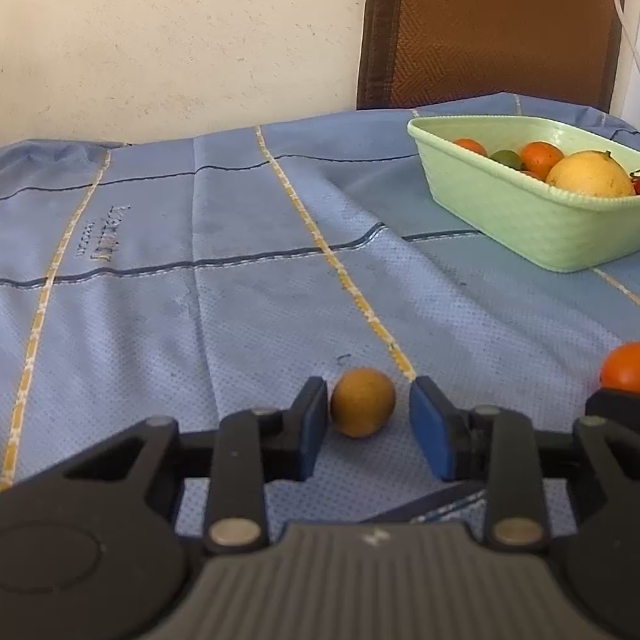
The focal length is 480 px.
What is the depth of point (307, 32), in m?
0.452
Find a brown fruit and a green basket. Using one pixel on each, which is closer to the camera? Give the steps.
Brown fruit: at (362, 401), depth ≈ 15.1 cm
Green basket: at (544, 233), depth ≈ 25.9 cm
Compare the depths: 15.1 < 25.9
Answer: brown fruit
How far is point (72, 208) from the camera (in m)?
0.304
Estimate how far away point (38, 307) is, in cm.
20.0
